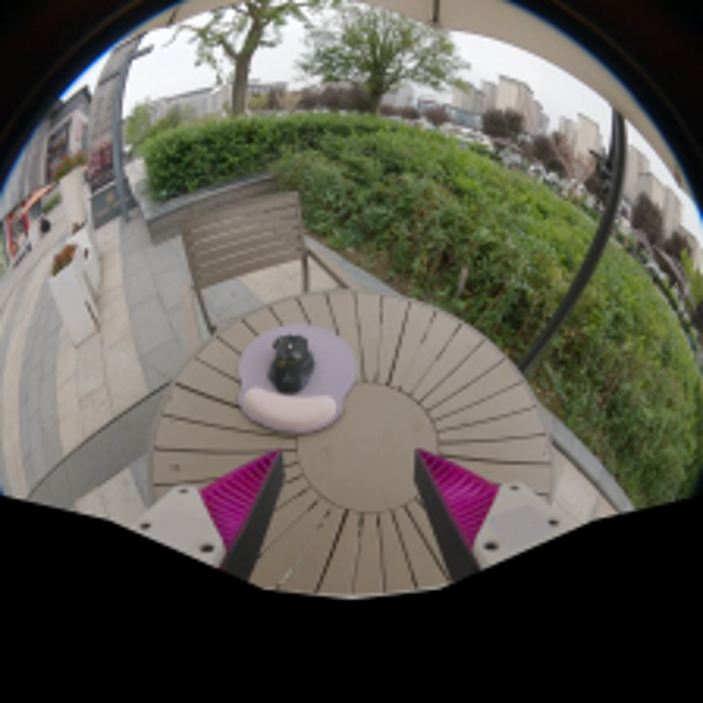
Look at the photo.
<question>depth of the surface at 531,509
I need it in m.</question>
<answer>around 0.075 meters</answer>
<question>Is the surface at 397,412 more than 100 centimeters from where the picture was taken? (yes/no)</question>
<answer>no</answer>
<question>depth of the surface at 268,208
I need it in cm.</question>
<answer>around 94.0 centimeters</answer>
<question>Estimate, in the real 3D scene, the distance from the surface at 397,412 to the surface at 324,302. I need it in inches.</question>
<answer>around 13.0 inches</answer>
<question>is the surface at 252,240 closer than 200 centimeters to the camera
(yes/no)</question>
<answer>yes</answer>
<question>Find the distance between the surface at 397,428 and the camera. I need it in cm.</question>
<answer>around 48.1 centimeters</answer>
